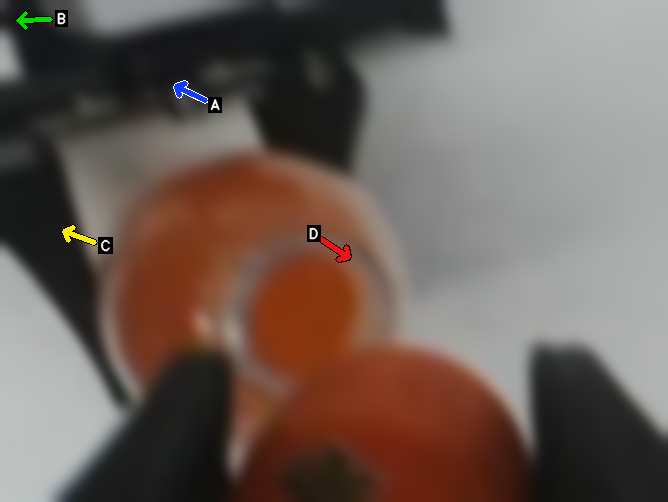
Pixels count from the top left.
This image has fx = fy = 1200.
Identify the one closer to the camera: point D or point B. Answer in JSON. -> {"answer": "point D"}
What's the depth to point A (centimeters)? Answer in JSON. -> {"answer_cm": 28.1}
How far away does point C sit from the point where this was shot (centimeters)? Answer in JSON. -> {"answer_cm": 29.4}
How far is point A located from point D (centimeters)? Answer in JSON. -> {"answer_cm": 7.8}
